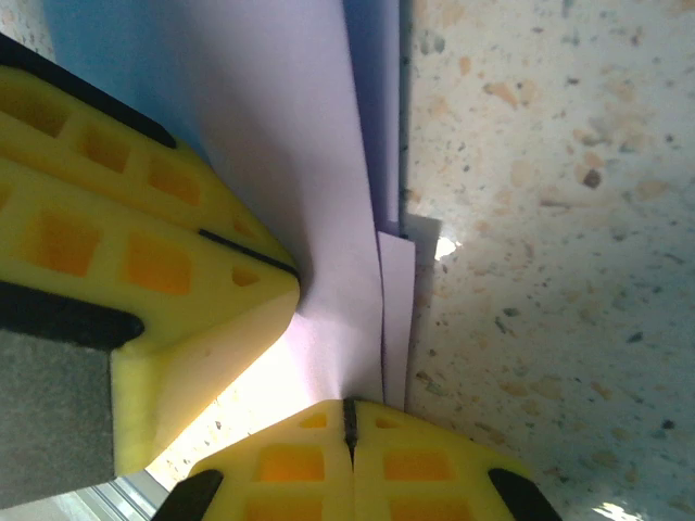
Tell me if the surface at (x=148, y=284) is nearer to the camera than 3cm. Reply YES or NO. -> NO.
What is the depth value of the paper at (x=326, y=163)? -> 7.2cm.
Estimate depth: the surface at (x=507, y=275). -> 6.3cm.
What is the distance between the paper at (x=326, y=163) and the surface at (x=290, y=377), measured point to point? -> 5.3cm.
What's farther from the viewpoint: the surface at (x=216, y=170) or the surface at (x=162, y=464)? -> The surface at (x=162, y=464).
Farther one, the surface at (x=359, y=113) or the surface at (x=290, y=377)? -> The surface at (x=290, y=377).
